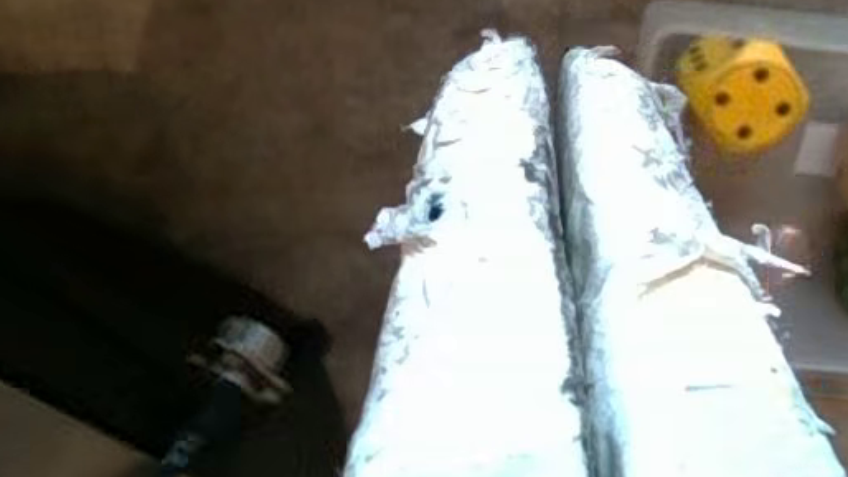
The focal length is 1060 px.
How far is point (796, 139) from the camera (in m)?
0.58
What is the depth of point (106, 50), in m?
0.57
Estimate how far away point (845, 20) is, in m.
0.55
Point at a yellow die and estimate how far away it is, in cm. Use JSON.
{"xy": [741, 85], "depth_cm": 51.6}
